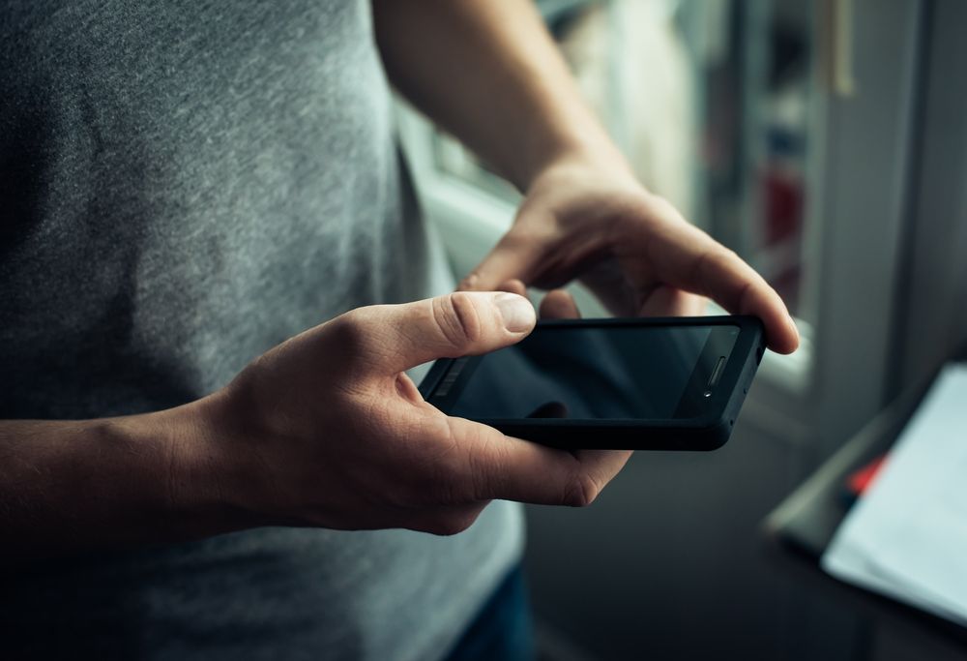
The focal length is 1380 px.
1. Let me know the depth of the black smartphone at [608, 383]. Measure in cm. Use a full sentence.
The range from the camera to the black smartphone at [608, 383] is 50.0 cm.
